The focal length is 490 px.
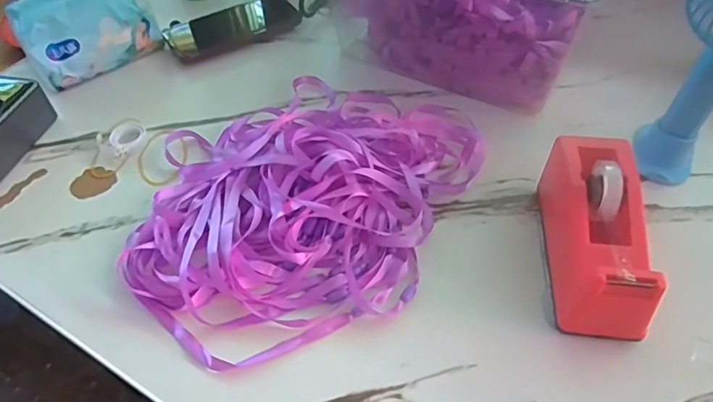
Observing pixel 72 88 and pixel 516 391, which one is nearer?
pixel 516 391

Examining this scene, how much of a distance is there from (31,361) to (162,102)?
81.8cm

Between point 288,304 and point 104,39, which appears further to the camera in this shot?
point 104,39

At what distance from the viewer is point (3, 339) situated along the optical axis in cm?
105.6

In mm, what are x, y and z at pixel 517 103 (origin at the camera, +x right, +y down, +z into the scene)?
(167, -101, 513)

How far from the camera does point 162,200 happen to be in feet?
1.438

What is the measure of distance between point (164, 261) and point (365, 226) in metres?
0.172

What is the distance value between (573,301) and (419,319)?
0.364 feet

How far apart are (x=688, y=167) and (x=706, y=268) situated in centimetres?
11.3

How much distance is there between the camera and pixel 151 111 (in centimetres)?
57.8

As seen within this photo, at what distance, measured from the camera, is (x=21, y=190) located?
47.7 cm

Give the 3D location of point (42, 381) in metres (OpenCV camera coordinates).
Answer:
(-0.678, 0.389, 1.065)

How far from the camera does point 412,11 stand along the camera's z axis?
504 millimetres

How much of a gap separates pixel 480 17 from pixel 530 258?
0.234m

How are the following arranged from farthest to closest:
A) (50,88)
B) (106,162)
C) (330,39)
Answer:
1. (330,39)
2. (50,88)
3. (106,162)

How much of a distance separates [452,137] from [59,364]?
3.391ft

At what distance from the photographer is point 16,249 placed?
0.434 m

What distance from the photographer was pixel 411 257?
0.404 m

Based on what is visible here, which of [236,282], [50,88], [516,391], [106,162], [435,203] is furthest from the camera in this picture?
[50,88]

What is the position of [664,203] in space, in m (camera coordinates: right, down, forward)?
(0.279, 0.002, 0.447)

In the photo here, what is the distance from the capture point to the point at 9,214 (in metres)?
0.463

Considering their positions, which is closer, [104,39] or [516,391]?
[516,391]

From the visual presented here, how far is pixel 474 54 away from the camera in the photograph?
1.644 feet
